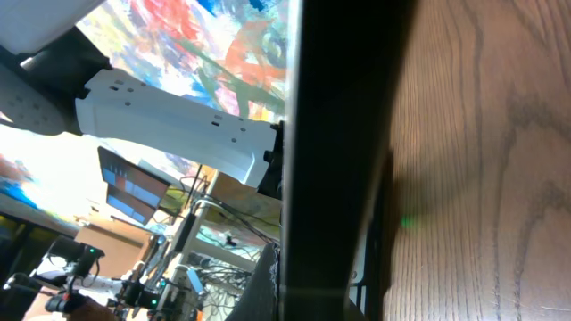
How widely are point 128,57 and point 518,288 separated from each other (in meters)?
1.263

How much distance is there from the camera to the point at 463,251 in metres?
0.263

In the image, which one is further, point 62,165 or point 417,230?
point 62,165

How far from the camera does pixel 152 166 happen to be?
5.161 feet

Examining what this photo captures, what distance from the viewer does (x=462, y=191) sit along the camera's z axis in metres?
0.291

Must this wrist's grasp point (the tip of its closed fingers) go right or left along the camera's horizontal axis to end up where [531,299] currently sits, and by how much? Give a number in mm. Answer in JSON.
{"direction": "right", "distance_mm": 178}

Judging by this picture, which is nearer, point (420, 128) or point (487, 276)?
point (487, 276)

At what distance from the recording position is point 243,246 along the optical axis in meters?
2.792

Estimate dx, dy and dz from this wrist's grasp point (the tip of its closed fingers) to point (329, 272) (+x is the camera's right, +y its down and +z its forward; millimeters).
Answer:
(10, -11, -34)

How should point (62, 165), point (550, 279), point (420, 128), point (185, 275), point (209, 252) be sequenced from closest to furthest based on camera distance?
point (550, 279) → point (420, 128) → point (185, 275) → point (209, 252) → point (62, 165)

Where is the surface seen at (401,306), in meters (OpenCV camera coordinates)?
(0.120, 0.149, 0.290)

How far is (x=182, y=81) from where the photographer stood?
3.736 feet

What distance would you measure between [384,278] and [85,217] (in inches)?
171.23

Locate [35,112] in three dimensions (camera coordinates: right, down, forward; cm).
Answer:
(-22.6, -4.2, 26.1)

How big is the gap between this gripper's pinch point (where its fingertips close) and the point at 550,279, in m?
0.221

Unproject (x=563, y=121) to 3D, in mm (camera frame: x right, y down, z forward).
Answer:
(235, -31, 241)

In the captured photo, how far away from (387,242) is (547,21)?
0.949ft

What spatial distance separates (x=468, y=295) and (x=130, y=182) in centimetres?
178.0

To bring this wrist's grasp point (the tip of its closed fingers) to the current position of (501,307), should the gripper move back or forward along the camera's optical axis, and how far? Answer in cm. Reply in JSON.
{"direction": "forward", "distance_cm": 12.3}

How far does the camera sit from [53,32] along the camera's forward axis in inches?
9.83

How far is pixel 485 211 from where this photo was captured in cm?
26.1

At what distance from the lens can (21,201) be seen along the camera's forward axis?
396.3 centimetres

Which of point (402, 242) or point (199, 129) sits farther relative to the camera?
point (402, 242)

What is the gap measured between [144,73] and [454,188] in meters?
1.179

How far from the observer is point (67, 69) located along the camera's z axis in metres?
0.273

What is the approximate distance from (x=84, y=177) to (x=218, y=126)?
9.225 ft

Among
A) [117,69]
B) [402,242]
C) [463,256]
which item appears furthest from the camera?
[402,242]
